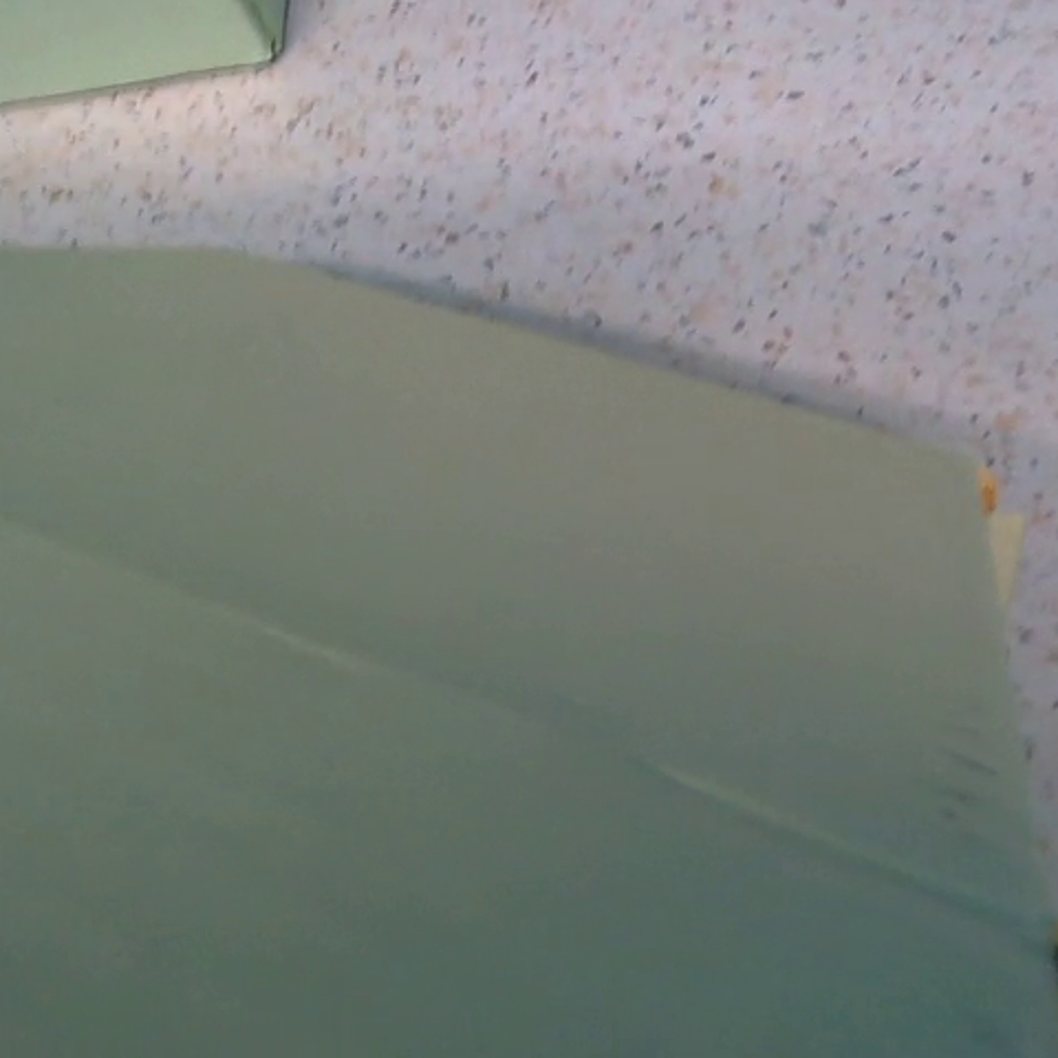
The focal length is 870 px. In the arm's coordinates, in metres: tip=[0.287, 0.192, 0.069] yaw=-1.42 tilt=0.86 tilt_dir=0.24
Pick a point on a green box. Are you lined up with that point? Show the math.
Green box: at (3, 54)
Where the gripper would land, going straight down: (690, 872)
Gap right in the image ≈ -0.165 m
Gap up in the image ≈ 0.193 m
Image right, in the arm's axes = (cos(yaw), sin(yaw)) = (cos(-1.42), sin(-1.42)) = (0.150, -0.989)
Image up, in the arm's axes = (-sin(yaw), cos(yaw)) = (0.989, 0.150)
Move = gap right × image right + gap up × image up = -0.165 × (0.150, -0.989) + 0.193 × (0.989, 0.150) = (0.166, 0.192) m
New position = tip + move = (0.287, 0.192) + (0.166, 0.192) = (0.453, 0.384) m
Length of the move = √(0.166² + 0.192²) = 0.254 m
Lined up (within 0.02 m)? 0.254 ≥ 0.02, so no
